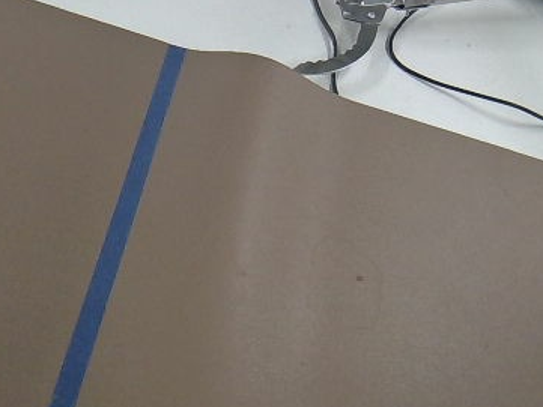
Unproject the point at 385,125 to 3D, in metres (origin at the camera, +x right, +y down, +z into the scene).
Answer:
(0.066, -0.045, 0.412)

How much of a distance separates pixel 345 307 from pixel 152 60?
0.172 m

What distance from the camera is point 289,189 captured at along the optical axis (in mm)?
368

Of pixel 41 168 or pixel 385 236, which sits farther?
pixel 385 236

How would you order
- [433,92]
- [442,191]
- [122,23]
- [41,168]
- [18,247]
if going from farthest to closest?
[433,92], [122,23], [442,191], [41,168], [18,247]

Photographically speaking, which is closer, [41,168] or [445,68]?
[41,168]

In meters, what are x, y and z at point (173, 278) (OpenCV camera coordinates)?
(-0.045, 0.035, 0.322)

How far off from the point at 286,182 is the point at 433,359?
117 mm

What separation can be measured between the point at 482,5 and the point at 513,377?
44.4 cm

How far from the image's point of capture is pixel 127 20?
548 mm

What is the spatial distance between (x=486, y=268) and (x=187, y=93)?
18.6cm

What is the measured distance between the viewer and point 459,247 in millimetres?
378

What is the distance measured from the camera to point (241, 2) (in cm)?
59.3

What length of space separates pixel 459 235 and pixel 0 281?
0.236 m

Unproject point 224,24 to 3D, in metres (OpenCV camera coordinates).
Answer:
(-0.038, -0.144, 0.574)

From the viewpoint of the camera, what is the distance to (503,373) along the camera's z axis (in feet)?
1.126

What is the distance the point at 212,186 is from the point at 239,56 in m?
0.094

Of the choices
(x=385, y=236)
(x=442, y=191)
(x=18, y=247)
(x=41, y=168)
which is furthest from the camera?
(x=442, y=191)

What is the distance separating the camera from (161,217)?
338 millimetres

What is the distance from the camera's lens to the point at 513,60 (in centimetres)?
65.3

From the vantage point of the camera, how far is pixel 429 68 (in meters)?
0.617

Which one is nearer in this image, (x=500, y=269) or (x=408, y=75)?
(x=500, y=269)

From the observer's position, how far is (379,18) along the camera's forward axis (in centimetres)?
59.2
